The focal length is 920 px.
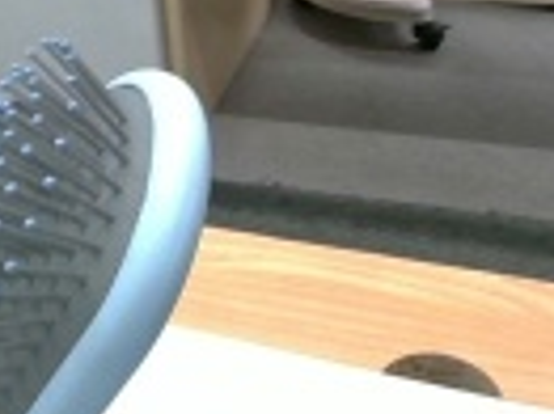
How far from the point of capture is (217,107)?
1774mm

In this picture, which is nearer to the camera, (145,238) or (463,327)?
(145,238)

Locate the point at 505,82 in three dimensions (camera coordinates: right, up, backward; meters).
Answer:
(0.423, 0.241, -1.823)

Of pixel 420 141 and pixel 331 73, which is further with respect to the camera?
pixel 331 73

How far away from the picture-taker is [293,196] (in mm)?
1549

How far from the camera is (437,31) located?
190.5 cm

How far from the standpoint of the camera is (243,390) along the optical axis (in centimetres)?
38.0

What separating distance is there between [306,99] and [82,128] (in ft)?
5.393

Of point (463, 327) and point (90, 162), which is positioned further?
point (463, 327)

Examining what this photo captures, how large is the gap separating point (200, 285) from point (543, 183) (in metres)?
1.197

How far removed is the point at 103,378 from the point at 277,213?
1345 mm

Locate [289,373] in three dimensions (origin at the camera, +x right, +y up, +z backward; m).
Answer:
(0.003, -0.066, -0.387)

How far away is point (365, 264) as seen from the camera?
47.6cm

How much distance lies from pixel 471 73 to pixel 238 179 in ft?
1.827

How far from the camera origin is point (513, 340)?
17.03 inches

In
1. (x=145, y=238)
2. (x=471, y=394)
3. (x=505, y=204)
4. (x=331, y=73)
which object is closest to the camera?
(x=145, y=238)

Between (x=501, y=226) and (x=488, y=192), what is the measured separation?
3.44 inches

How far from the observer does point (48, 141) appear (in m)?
0.163

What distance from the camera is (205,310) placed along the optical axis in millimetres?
446

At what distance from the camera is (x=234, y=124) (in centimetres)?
172.6

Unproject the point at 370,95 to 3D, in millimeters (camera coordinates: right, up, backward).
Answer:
(171, 216, -1797)

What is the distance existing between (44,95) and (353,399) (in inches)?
9.48

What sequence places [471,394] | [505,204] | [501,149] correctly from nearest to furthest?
[471,394]
[505,204]
[501,149]
